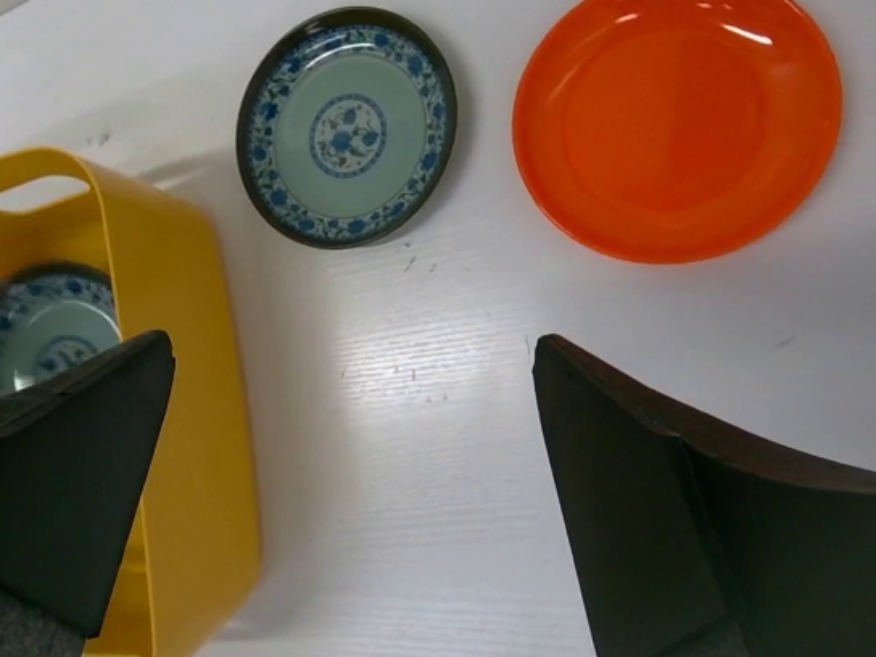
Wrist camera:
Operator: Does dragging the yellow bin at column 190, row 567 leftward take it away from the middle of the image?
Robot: yes
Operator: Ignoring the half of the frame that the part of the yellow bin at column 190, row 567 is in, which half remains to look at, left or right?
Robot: right
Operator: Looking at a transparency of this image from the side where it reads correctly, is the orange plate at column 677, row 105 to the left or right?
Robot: right
